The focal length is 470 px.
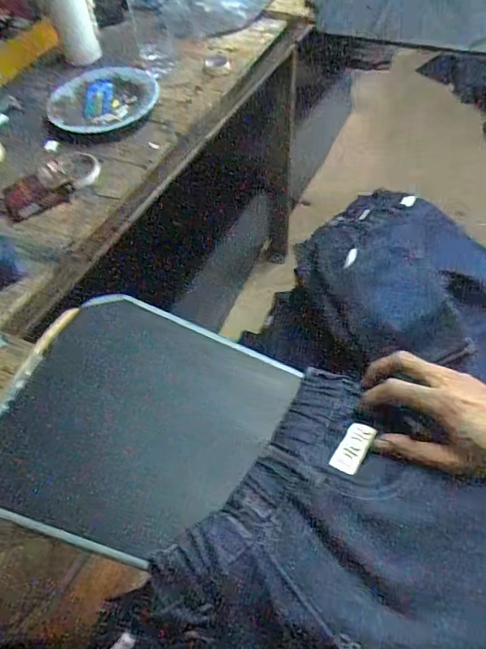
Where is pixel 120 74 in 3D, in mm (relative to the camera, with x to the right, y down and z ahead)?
(-238, -484, 904)

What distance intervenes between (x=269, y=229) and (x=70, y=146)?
837 mm

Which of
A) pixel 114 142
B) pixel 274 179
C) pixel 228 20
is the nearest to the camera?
pixel 114 142

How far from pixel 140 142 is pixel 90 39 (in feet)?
1.026

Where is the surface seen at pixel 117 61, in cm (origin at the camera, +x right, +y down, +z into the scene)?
(-25.7, -53.8, 95.4)

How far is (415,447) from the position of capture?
408 millimetres

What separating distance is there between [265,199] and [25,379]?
1.086 metres

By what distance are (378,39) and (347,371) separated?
99.2cm

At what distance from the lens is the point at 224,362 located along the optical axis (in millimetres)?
497

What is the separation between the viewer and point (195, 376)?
1.629ft

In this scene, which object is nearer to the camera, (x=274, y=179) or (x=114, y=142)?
(x=114, y=142)

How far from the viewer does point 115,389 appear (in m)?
0.496

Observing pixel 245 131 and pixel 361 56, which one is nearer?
pixel 245 131

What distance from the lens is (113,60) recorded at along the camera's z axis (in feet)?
3.129

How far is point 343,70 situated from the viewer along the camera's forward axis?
1.488 m

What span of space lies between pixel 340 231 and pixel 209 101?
0.376 meters

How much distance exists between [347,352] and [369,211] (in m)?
0.316

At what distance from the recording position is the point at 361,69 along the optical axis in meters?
1.484

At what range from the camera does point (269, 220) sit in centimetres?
150.4

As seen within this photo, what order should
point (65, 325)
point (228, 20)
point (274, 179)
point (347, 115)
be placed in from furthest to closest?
point (347, 115) > point (274, 179) > point (228, 20) > point (65, 325)

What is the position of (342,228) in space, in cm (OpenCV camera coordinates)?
(21.7, -20.8, 101.6)

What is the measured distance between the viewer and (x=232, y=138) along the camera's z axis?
48.80 inches

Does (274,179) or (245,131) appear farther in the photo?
(274,179)
